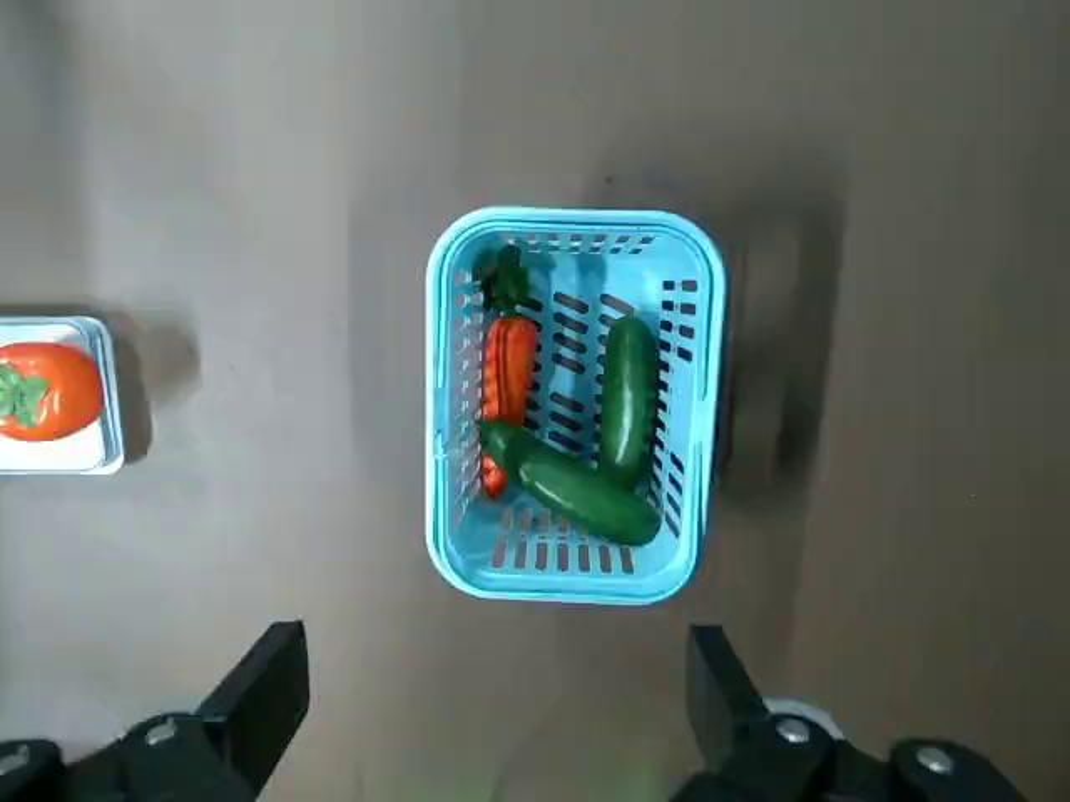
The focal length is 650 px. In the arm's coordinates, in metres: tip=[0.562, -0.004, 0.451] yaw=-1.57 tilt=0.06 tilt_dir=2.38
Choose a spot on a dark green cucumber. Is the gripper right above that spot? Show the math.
Dark green cucumber: pixel (559, 480)
Where the gripper would land: (550, 386)
Gap right in the image ≈ 0.009 m
Gap up in the image ≈ -0.066 m
Image right, in the arm's axes = (cos(yaw), sin(yaw)) = (cos(-1.57), sin(-1.57)) = (0.001, -1.000)
Image up, in the arm's axes = (-sin(yaw), cos(yaw)) = (1.000, 0.001)
Move = gap right × image right + gap up × image up = 0.009 × (0.001, -1.000) + (-0.066) × (1.000, 0.001) = (-0.066, -0.009) m
Target = tip + move = (0.562, -0.004) + (-0.066, -0.009) = (0.496, -0.013) m
Length of the move = √((-0.066)² + (-0.009)²) = 0.067 m
Lined up (within 0.02 m)? 0.067 ≥ 0.02, so no
